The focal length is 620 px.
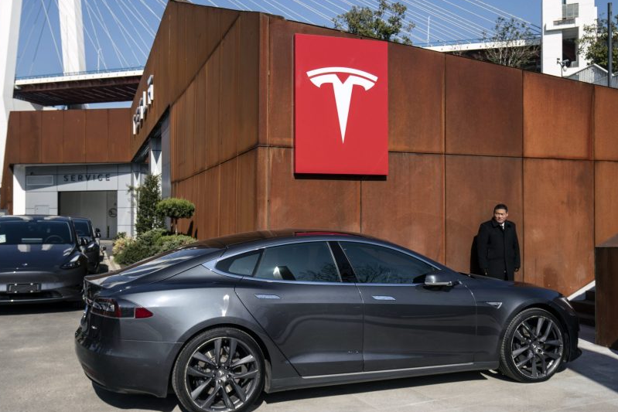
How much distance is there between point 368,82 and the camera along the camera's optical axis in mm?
9310

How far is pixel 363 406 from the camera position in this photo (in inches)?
195

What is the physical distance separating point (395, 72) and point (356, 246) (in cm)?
501

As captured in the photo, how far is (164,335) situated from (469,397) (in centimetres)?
260

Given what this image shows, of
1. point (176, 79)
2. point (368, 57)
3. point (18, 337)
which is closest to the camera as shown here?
point (18, 337)

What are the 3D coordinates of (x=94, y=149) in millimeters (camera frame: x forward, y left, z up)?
(36146, 12623, 3327)

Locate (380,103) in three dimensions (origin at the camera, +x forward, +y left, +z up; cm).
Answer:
(941, -110, 156)

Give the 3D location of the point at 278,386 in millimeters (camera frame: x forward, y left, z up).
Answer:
(4814, 235, -1400)

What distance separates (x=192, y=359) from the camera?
457 centimetres

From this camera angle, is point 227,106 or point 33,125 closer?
point 227,106

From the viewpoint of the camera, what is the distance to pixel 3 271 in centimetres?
889

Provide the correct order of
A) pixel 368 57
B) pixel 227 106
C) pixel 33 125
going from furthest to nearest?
1. pixel 33 125
2. pixel 227 106
3. pixel 368 57

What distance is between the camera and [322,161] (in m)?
9.03

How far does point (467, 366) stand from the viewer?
17.9 ft

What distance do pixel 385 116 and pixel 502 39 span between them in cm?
4391

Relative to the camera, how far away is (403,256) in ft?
17.9

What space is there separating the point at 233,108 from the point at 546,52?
190 feet

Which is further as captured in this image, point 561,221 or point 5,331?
point 561,221

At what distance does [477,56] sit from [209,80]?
5490 centimetres

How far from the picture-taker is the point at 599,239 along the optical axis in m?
10.9

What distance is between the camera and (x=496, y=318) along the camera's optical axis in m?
5.54

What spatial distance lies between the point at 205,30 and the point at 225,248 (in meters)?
9.67

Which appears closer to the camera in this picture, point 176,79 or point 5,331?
point 5,331
